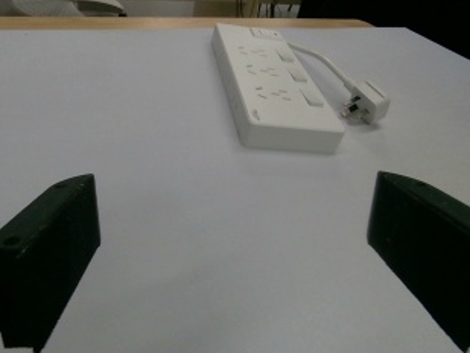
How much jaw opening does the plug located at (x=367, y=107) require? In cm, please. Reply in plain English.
Side to side, the width of the plug located at (x=367, y=107) is about 3.6 cm.
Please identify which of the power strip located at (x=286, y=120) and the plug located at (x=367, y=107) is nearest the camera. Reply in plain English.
Of the two, the power strip located at (x=286, y=120) and the plug located at (x=367, y=107), the one nearest the camera is the power strip.
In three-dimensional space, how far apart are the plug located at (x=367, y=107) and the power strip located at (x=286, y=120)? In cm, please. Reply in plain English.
The straight-line distance between the plug located at (x=367, y=107) and the power strip located at (x=286, y=120) is 11.0 cm.
